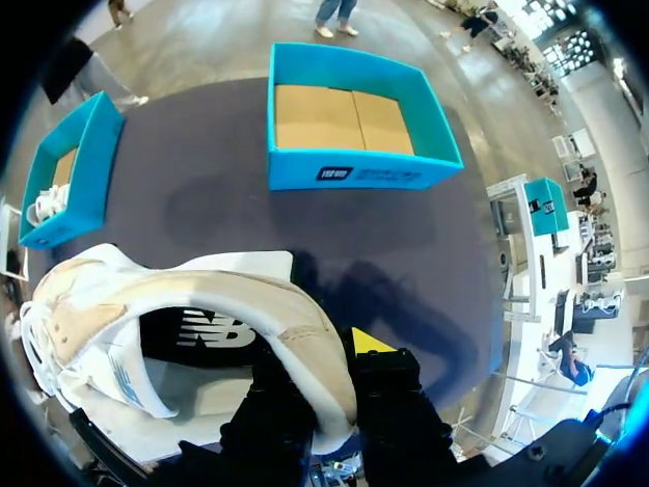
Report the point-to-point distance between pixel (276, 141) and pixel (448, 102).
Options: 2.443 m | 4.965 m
2.443 m
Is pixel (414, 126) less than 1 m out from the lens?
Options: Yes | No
Yes
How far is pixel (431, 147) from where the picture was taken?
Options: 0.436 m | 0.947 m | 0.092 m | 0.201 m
0.436 m
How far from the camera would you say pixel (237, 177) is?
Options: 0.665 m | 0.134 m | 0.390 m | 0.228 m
0.390 m
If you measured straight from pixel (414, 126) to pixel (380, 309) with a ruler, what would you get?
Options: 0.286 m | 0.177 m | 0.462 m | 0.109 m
0.462 m
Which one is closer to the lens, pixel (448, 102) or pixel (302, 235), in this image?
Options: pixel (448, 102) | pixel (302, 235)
pixel (302, 235)
